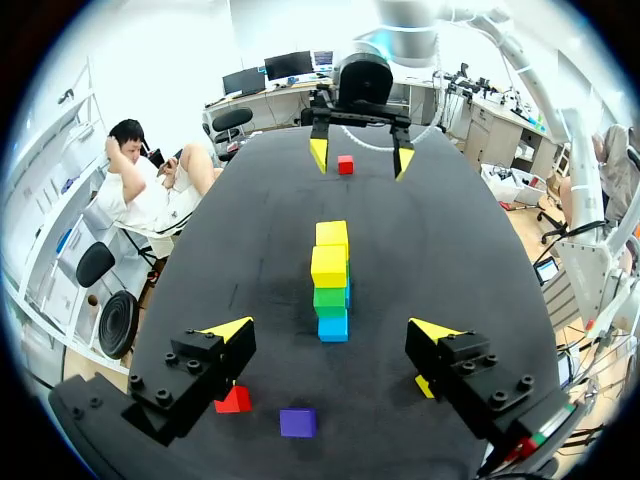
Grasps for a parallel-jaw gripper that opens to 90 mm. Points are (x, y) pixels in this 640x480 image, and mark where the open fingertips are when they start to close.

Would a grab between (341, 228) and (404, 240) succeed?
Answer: No

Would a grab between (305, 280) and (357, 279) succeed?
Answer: Yes

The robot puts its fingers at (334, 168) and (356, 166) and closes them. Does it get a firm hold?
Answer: Yes

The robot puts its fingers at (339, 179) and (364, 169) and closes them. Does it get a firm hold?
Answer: No

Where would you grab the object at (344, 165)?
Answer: [[334, 169], [357, 168]]

